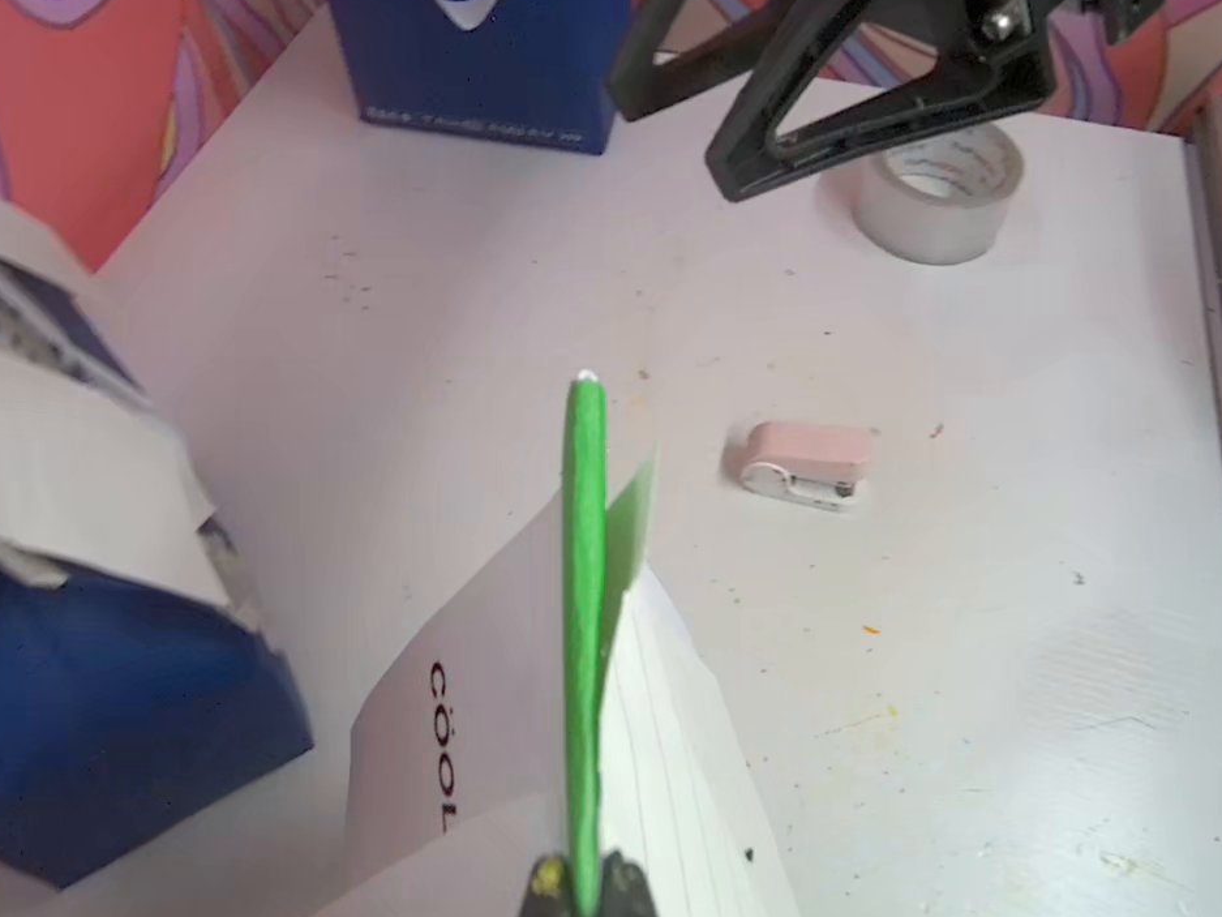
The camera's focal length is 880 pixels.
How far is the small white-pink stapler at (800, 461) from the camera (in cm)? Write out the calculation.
Real size ≈ 6.3 cm
Opposite edges: (744, 453), (866, 472)
Size in the image = √((866 - 744)² + (472 - 453)²) = 123 px
Depth = focal length × real size / size in the image = 880 × 6.3 / 123 = 45.1 cm
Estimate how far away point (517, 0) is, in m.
0.57
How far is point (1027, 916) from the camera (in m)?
0.36
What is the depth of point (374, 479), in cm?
49.4
